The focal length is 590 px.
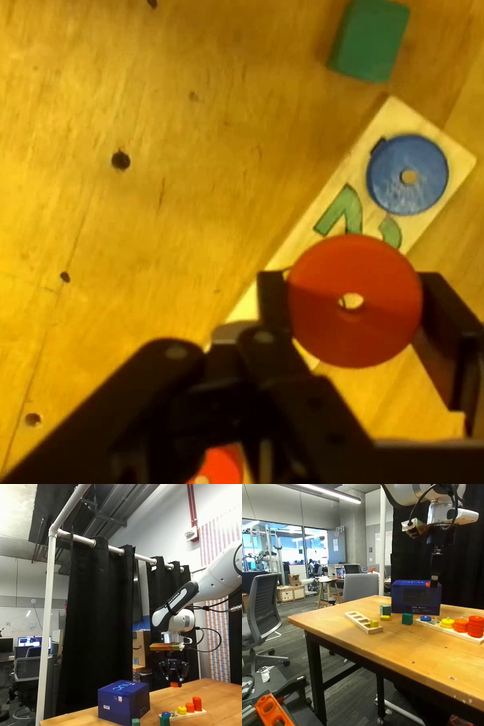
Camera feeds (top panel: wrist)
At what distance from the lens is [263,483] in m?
0.109

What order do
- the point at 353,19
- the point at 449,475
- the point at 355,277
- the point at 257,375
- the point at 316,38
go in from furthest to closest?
the point at 316,38 → the point at 353,19 → the point at 355,277 → the point at 257,375 → the point at 449,475

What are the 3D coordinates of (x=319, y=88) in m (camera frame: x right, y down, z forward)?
(0.037, -0.074, 0.283)

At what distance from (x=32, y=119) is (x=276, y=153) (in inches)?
4.82

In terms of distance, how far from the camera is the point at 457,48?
276 millimetres

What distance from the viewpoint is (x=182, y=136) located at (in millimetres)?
293

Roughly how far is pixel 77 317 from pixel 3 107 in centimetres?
11.6

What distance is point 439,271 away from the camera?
307mm

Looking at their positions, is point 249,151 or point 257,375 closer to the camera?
point 257,375

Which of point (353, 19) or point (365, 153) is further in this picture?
point (365, 153)

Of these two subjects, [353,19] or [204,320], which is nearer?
[353,19]

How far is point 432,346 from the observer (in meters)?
0.152

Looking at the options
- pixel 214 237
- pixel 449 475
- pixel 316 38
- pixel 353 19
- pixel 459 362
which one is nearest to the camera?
pixel 449 475

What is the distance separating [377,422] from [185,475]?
24.0cm

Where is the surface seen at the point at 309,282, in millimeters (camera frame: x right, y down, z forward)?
(19, 11, 164)

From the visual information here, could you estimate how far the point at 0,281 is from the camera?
0.318 meters

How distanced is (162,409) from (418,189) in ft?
0.678

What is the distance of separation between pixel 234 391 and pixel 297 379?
1.9cm

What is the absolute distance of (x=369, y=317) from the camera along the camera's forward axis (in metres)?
0.163

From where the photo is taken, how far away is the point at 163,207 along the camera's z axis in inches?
11.94

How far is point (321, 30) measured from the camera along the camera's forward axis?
0.276m

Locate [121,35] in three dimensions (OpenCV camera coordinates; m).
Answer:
(-0.058, -0.099, 0.280)

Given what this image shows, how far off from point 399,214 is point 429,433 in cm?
13.7
